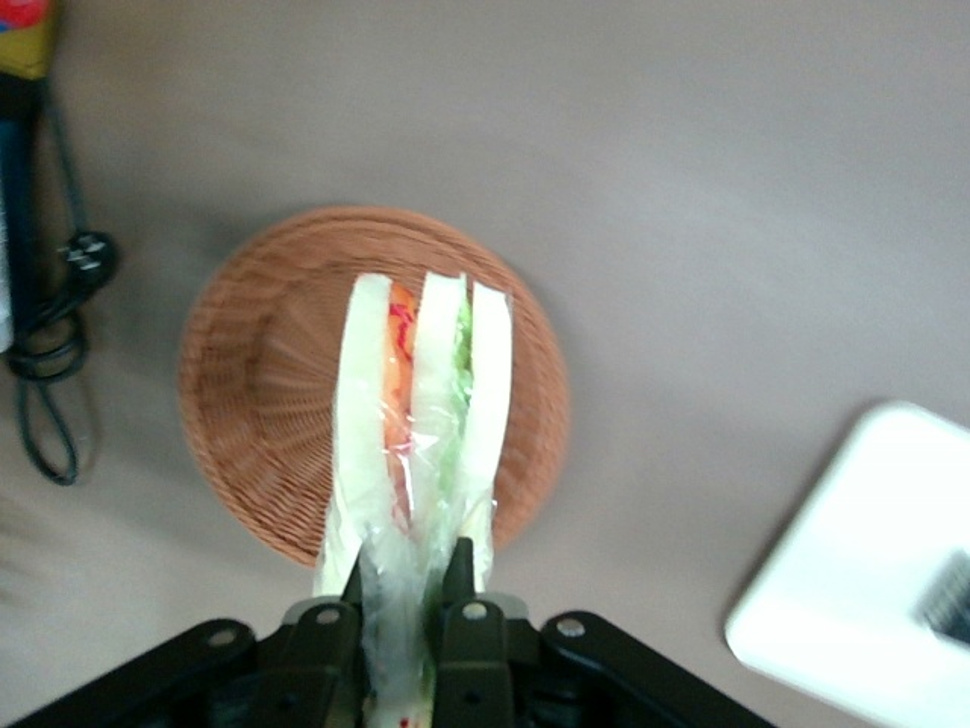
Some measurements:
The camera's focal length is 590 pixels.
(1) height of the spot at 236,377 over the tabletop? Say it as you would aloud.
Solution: two centimetres
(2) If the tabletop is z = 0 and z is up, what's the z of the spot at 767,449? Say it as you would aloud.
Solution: zero centimetres
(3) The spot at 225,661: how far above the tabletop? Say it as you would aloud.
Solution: thirty-nine centimetres
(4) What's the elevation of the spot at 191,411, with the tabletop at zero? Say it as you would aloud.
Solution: five centimetres
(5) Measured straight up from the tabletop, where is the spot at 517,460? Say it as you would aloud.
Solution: three centimetres
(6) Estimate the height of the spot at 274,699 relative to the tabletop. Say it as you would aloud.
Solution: forty-one centimetres
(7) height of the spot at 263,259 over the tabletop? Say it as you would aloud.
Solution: four centimetres
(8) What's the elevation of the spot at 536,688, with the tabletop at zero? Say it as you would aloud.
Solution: thirty-nine centimetres
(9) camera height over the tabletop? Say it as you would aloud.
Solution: forty-seven centimetres
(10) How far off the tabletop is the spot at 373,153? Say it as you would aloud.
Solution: zero centimetres
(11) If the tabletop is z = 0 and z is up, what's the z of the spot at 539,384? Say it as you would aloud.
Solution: four centimetres
